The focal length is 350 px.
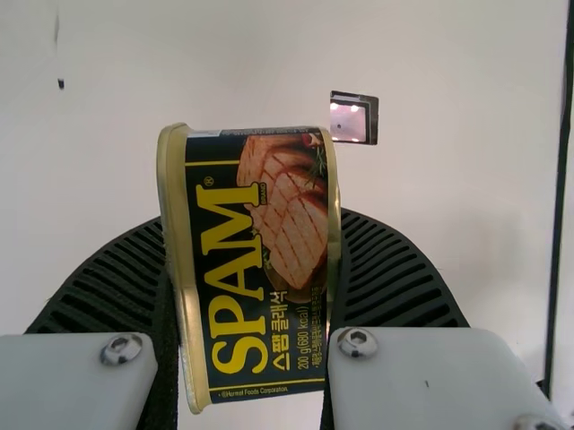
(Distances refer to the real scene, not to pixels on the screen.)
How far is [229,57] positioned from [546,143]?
0.502 metres

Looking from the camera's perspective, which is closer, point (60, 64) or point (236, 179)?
point (236, 179)

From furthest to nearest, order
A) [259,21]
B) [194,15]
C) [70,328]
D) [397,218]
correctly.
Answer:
1. [397,218]
2. [259,21]
3. [194,15]
4. [70,328]

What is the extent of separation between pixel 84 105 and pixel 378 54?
28.7cm

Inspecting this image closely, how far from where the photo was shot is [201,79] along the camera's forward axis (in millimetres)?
293

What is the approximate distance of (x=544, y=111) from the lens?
520 millimetres

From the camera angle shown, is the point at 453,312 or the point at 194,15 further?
the point at 194,15

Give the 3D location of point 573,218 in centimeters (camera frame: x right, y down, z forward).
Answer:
(47.4, 1.4, 57.3)

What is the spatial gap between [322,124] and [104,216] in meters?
0.214

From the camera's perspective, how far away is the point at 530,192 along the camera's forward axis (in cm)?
51.9

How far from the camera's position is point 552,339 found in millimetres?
579

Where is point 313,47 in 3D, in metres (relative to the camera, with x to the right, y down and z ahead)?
(0.026, -0.158, 0.337)

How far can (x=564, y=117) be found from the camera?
0.545 metres

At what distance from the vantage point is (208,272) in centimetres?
9.5

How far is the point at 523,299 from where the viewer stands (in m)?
0.536

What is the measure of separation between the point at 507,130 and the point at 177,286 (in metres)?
0.531

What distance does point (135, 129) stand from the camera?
27.4cm
